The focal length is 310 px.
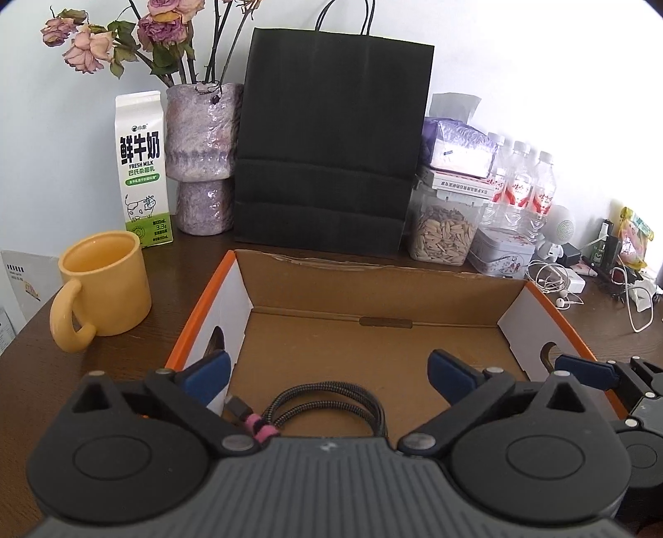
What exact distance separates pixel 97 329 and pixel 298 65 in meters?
0.398

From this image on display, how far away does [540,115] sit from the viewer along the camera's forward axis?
439mm

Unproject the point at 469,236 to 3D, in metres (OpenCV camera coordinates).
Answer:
(0.218, -0.062, 0.447)

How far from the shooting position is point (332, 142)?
0.392 m

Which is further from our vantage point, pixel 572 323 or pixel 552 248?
pixel 552 248

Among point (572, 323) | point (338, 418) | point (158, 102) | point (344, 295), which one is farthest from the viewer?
point (572, 323)

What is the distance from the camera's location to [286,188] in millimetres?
425

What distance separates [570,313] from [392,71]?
455 mm

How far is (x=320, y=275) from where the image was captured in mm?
297

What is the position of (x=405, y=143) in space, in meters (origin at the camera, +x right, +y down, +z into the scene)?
(0.102, -0.179, 0.382)

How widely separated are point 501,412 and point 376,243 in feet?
1.285

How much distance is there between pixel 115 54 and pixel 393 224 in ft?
1.570

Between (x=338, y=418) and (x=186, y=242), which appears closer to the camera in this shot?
(x=338, y=418)

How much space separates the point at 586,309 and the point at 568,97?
1.396 ft

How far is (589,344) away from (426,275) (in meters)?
0.297

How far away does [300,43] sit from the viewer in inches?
13.00

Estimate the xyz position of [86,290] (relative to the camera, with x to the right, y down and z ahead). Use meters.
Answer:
(-0.219, 0.013, 0.214)

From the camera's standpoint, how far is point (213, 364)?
0.381ft

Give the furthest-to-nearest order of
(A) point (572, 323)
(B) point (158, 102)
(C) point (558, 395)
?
(A) point (572, 323) → (B) point (158, 102) → (C) point (558, 395)

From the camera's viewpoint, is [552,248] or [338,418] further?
[552,248]

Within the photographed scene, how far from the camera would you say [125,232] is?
0.919 ft

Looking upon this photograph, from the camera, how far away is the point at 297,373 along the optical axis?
0.254 meters

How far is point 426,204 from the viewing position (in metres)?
0.427
